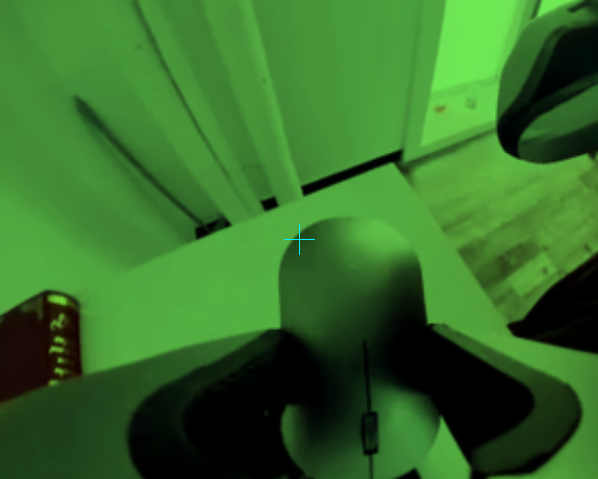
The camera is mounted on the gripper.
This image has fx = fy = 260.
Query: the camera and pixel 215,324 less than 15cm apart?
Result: no
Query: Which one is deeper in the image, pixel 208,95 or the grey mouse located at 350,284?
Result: pixel 208,95
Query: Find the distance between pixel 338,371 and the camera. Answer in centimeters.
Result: 10.6cm
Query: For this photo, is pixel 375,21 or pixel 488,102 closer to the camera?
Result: pixel 375,21
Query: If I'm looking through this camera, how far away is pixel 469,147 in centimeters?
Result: 115.4cm
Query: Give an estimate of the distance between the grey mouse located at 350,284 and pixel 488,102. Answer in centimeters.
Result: 170.4cm
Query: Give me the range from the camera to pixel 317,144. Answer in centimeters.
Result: 98.4cm
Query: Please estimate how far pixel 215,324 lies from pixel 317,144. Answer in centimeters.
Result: 86.6cm
